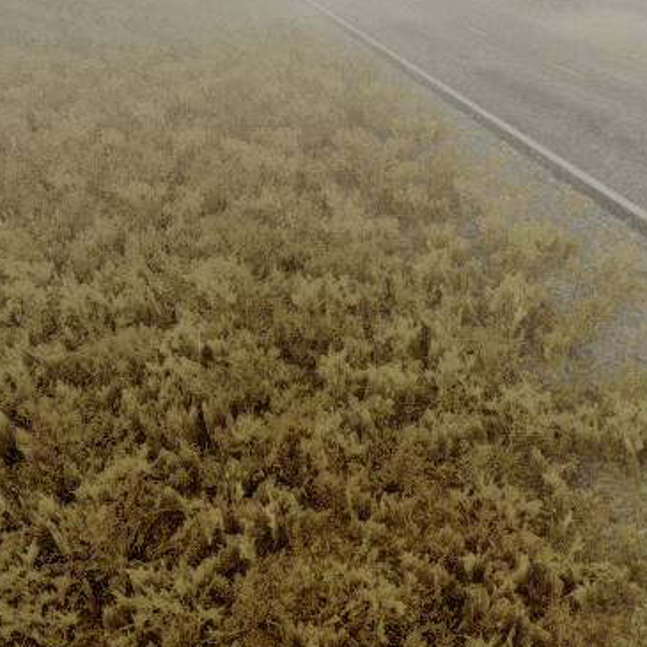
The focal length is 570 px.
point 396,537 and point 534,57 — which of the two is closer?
point 396,537

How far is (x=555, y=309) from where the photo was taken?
568 centimetres

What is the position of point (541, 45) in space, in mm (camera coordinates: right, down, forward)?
(6484, -8069, 17156)

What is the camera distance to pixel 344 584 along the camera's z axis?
3778 millimetres

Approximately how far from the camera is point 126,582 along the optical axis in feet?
12.2

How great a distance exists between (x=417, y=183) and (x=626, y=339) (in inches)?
176

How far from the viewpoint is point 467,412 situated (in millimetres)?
5071

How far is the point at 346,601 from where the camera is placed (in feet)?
11.6

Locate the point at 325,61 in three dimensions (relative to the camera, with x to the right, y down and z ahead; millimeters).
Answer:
(128, -6166, 14387)

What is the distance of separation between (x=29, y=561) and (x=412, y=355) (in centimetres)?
346

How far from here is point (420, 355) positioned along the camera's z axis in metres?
5.81

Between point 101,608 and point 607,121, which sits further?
point 607,121

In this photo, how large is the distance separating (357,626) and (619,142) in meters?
9.99

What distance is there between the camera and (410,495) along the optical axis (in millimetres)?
4393

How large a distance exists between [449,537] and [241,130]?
871 centimetres

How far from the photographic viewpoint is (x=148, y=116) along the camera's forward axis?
10.7 meters

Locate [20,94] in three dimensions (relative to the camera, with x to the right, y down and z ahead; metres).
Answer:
(-5.80, -4.33, 12.15)

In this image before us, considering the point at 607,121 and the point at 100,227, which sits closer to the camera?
the point at 100,227

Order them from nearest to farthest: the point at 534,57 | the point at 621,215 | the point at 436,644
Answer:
1. the point at 436,644
2. the point at 621,215
3. the point at 534,57

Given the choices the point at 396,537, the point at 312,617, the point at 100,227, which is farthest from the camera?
the point at 100,227

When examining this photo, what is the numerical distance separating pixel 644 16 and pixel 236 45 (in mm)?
16226

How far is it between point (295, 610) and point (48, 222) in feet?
19.6

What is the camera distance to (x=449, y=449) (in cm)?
449
